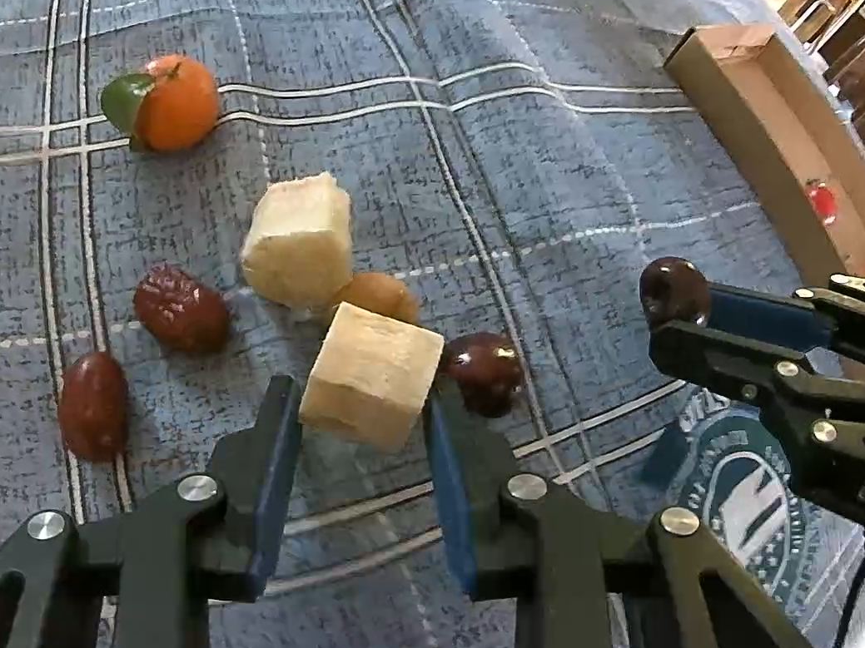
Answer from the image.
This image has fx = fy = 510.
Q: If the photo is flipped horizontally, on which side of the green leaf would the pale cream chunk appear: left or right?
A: left
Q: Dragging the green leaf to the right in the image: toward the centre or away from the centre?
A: toward the centre
